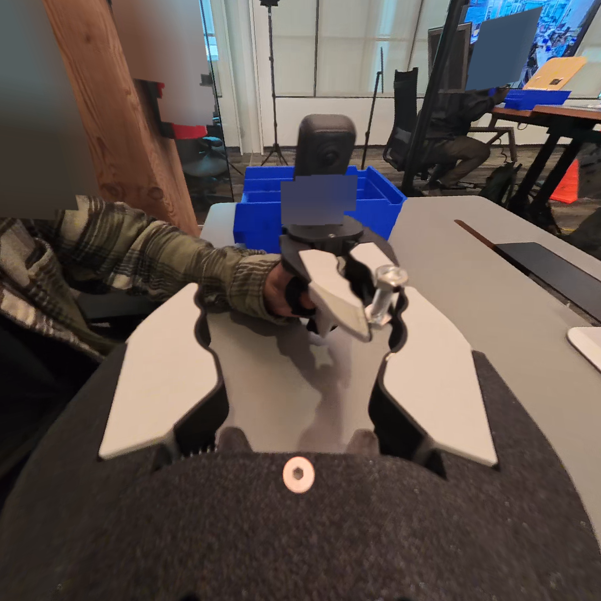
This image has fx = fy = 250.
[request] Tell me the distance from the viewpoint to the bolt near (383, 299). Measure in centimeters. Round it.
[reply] 15 centimeters, roughly.
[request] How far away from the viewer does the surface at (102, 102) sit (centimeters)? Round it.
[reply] Roughly 52 centimeters.
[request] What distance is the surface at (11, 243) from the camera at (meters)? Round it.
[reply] 0.23 meters from the camera.
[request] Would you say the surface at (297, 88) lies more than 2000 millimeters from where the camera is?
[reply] Yes.
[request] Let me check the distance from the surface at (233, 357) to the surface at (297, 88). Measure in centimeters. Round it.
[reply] About 519 centimeters, straight-line.
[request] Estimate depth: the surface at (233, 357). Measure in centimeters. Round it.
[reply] About 30 centimeters.
